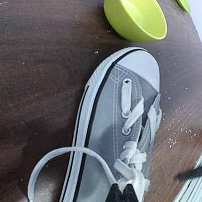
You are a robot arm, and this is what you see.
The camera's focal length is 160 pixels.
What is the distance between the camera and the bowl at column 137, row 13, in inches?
approx. 9.8 in
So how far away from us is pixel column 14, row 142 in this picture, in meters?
approx. 0.123 m
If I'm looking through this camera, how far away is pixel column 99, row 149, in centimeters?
approx. 14.0 cm
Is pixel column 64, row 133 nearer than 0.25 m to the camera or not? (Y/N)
Y
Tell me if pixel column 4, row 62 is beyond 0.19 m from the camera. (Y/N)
N
